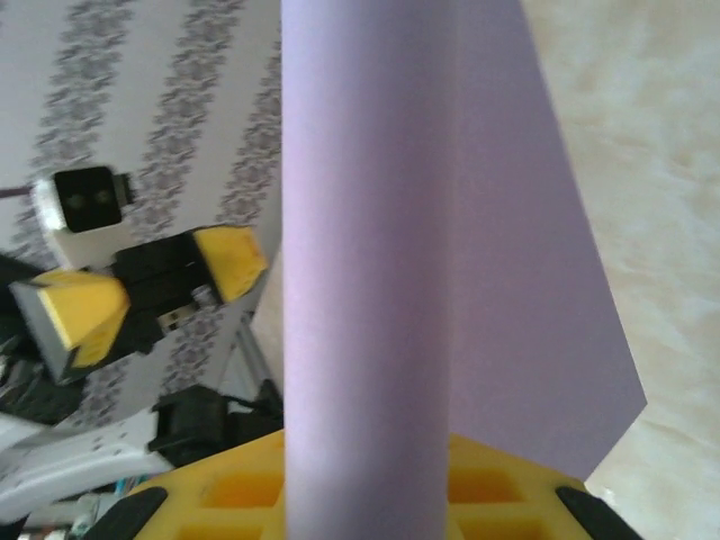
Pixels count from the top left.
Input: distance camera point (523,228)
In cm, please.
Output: 11.6 centimetres or so.
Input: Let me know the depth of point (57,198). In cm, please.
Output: Approximately 27.9 centimetres.
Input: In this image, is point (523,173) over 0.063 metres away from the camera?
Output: Yes.
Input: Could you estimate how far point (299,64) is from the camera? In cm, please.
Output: Roughly 4.8 centimetres.
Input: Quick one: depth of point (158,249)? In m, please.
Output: About 0.323 metres from the camera.
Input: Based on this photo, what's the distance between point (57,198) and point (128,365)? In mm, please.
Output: About 579 millimetres apart.
